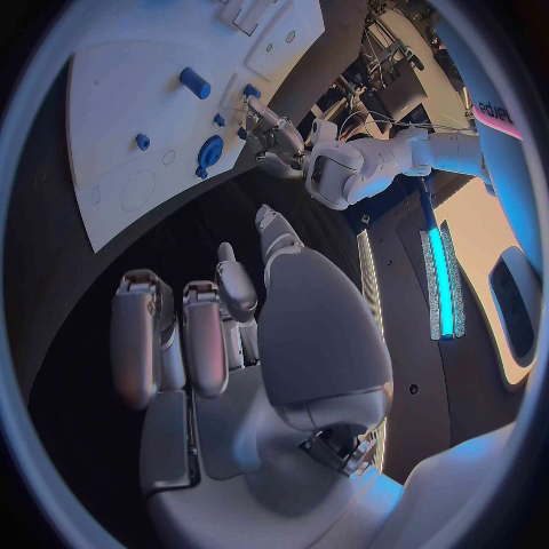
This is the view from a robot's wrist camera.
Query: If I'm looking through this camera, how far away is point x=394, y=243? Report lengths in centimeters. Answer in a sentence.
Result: Along the camera's viewing axis, point x=394, y=243 is 180.4 cm out.
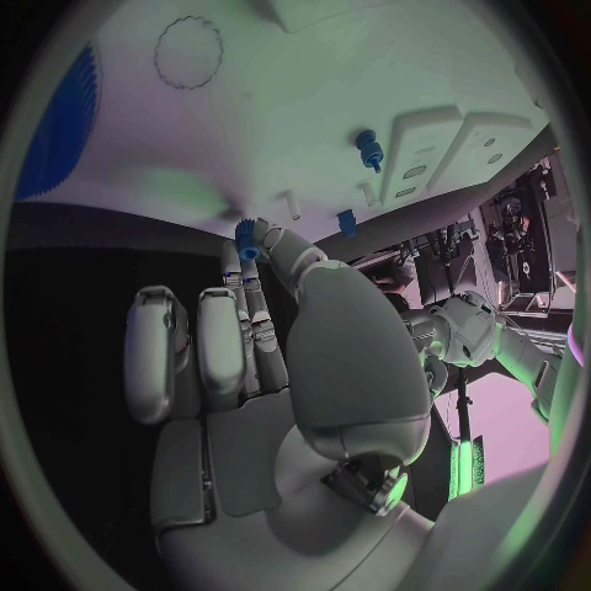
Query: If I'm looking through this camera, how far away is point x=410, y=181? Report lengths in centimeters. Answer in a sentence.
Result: Along the camera's viewing axis, point x=410, y=181 is 12.3 cm out.
